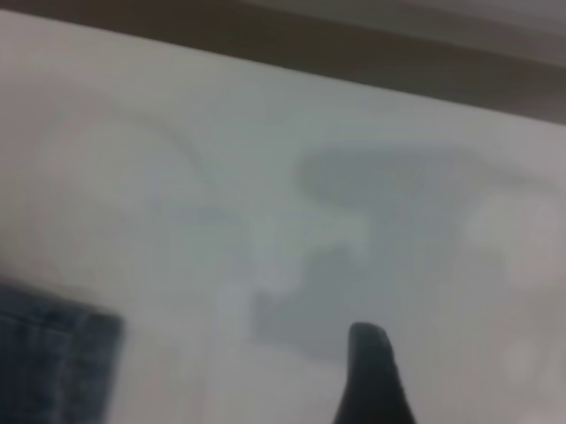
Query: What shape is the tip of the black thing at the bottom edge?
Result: Rounded
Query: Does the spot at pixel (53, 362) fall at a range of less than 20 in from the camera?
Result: yep
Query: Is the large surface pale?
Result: Yes, it's whitish.
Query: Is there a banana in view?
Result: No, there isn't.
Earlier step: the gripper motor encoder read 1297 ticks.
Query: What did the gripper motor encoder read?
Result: 1297 ticks
